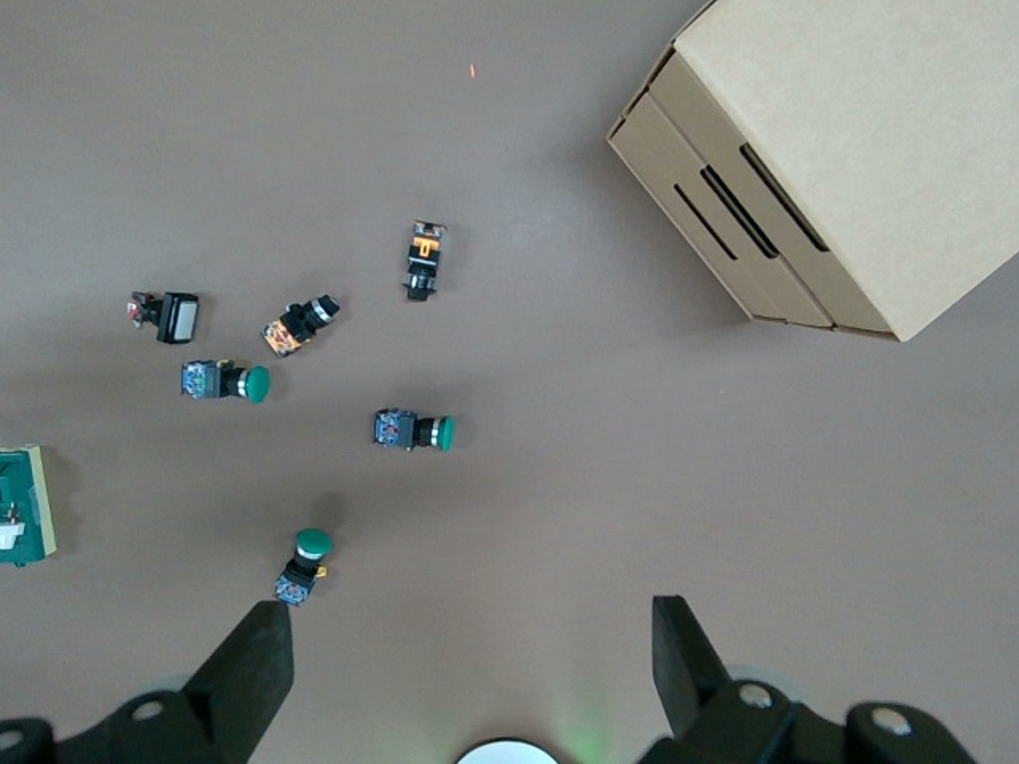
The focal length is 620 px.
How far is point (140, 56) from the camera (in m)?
0.595
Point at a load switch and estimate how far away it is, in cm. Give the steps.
Position in the image: (23, 506)
Edge pixels: (28, 446), (28, 564)
Apparent size = 564 - 446 = 118 px
Physical size ~ 12.5 cm
Distance from the camera = focal length * physical size / apparent size = 620 * 12.5 / 118 = 65.7 cm
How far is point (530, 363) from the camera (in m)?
0.652
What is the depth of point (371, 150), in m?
0.614
